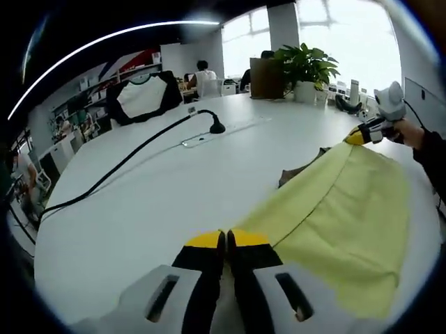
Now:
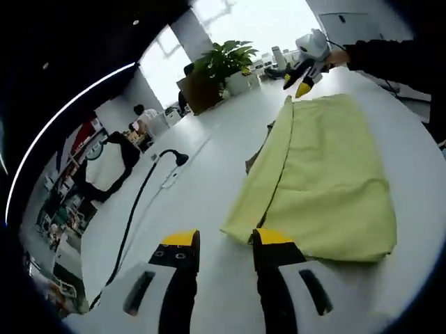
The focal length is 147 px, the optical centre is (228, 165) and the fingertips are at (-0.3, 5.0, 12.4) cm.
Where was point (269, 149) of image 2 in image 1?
[314, 173]
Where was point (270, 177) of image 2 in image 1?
[303, 206]
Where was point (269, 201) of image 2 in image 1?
[289, 231]
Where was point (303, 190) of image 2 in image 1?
[326, 240]
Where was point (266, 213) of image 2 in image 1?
[280, 242]
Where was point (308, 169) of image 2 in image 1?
[343, 220]
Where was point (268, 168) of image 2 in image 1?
[306, 193]
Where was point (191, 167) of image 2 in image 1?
[222, 141]
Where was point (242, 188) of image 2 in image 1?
[269, 199]
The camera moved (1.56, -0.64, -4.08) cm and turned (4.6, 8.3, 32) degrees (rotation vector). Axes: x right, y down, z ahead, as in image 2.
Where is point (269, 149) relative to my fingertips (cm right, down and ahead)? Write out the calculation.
Same point in image 1: (314, 173)
Lens distortion: too large to triangulate
Estimated depth ≈ 23.1 cm
Right of the camera ≈ 6.7 cm
Down from the camera ≈ -2.6 cm
Offset = (right, down, depth) − fingertips = (6.7, -2.6, 23.1) − (-0.3, 5.0, 12.4) = (7.0, -7.6, 10.7) cm
Between the fingers? no
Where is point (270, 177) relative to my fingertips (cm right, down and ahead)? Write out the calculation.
Same point in image 1: (303, 206)
Lens distortion: too large to triangulate
Estimated depth ≈ 18.4 cm
Right of the camera ≈ 5.5 cm
Down from the camera ≈ 1.6 cm
Offset = (right, down, depth) − fingertips = (5.5, 1.6, 18.4) − (-0.3, 5.0, 12.4) = (5.8, -3.4, 6.0) cm
Between the fingers? no
